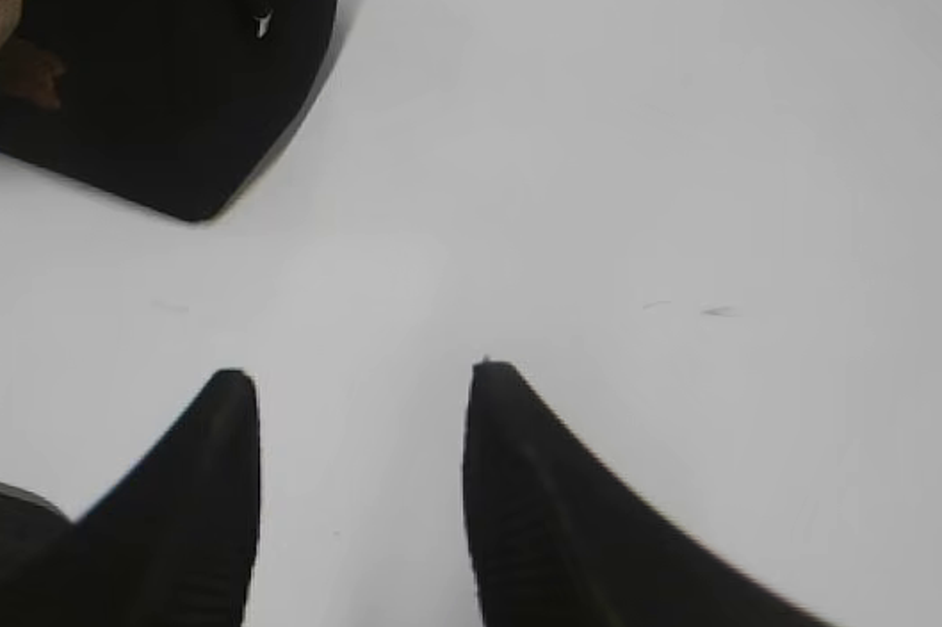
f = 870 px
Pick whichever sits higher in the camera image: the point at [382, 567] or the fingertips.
The fingertips.
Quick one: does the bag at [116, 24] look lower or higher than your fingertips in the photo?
Higher.
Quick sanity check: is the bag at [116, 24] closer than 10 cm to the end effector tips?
No.
